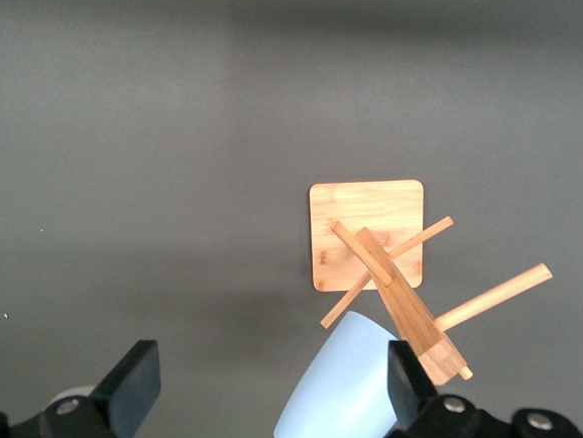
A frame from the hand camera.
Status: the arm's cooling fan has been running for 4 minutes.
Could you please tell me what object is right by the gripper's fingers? A light blue cup
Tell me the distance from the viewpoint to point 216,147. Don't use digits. fifty-six centimetres
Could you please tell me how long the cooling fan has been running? The cooling fan has been running for 4 minutes.
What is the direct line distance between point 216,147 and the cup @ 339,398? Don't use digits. thirty-nine centimetres
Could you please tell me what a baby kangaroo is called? A baby kangaroo is called a joey.
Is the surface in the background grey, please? Yes, the surface in the background is grey.
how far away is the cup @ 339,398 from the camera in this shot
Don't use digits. twenty-seven centimetres
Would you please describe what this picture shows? A wooden stand with a square base and several pegs is on a grey surface, with a light blue cup beside it and black gripper fingers at the bottom edge.
